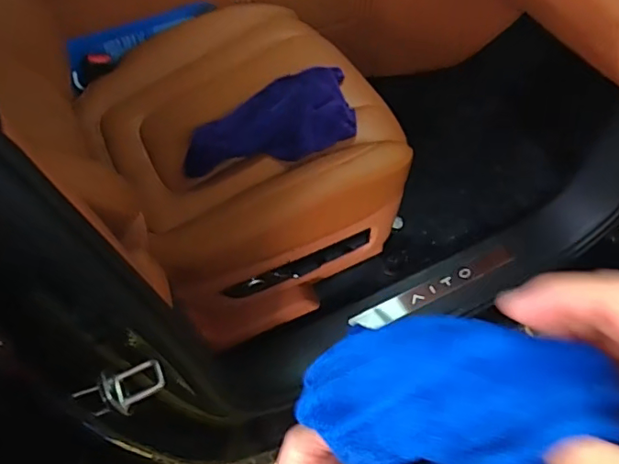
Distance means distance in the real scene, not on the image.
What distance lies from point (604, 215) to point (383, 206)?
0.454 meters

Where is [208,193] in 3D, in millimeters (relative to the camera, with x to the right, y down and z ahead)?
(-163, -61, 883)

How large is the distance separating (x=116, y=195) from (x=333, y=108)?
14.71 inches

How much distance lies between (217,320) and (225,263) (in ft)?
0.518

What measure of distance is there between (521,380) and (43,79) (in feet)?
2.802

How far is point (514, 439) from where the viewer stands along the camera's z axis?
0.681 feet

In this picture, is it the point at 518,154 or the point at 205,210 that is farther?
the point at 518,154

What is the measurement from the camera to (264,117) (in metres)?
0.916

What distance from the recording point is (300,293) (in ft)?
3.422

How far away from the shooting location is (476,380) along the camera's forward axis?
219 mm

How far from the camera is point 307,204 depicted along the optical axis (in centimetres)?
87.3

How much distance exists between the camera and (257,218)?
85.2 centimetres

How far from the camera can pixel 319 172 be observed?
0.863 metres

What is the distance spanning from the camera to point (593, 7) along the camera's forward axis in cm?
75.7

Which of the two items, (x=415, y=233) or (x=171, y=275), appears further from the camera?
(x=415, y=233)

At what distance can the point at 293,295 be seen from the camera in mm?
1040

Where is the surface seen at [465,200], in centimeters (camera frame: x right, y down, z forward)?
(33.6, -6.8, 118.0)

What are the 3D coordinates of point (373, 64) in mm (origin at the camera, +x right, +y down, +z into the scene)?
(155, -405, 1325)

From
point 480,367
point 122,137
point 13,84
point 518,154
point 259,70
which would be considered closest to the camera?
point 480,367

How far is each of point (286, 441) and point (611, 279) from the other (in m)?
0.224

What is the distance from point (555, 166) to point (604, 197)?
20.2 cm

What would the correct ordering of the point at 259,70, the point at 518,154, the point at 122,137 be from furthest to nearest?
the point at 518,154 > the point at 259,70 > the point at 122,137

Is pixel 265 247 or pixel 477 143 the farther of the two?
pixel 477 143
